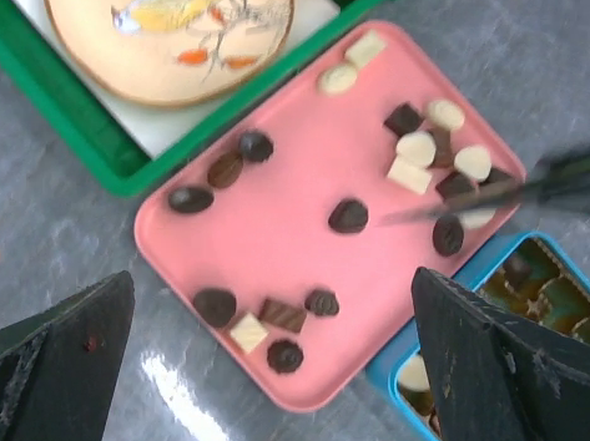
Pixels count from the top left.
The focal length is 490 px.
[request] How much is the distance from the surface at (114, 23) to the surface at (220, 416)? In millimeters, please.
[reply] Best guess: 333 millimeters.
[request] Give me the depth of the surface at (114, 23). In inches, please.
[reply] 15.5 inches.
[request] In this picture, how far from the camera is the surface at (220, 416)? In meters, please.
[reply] Looks like 0.393 meters.
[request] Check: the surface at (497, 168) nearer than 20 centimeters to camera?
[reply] Nope
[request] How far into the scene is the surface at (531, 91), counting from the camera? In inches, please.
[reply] Estimated at 19.0 inches.
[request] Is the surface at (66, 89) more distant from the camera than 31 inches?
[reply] Nope
